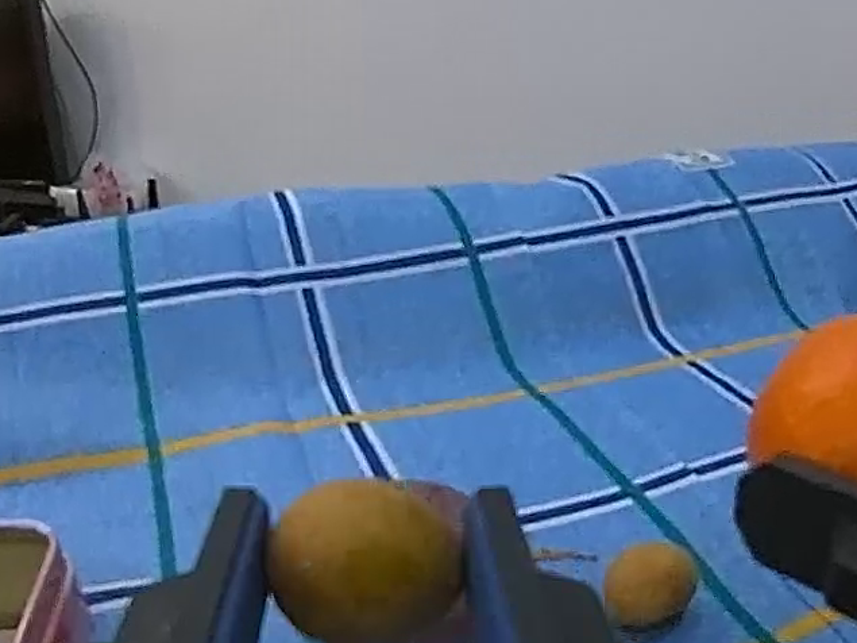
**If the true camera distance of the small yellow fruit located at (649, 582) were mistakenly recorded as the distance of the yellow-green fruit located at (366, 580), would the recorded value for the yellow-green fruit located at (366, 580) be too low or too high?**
Too high.

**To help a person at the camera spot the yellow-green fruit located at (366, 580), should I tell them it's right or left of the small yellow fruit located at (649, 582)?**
Left.

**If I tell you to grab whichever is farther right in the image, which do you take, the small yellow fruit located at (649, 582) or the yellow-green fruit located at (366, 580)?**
The small yellow fruit.

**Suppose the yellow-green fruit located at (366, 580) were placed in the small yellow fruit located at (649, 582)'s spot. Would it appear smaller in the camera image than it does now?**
Yes.

